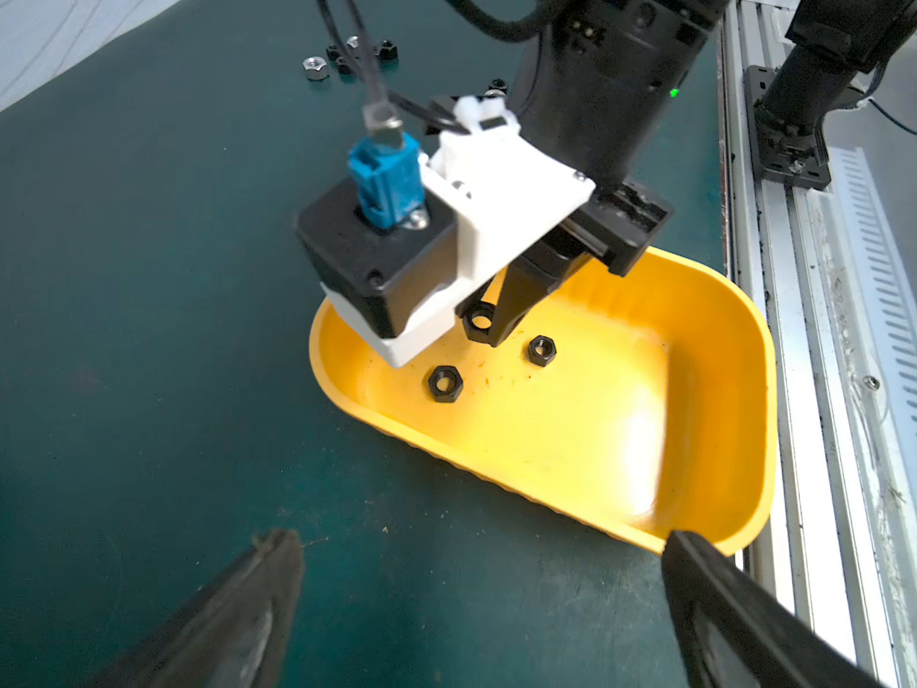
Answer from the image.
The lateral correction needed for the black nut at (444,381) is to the left.
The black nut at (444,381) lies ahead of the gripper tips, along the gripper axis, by fifteen centimetres.
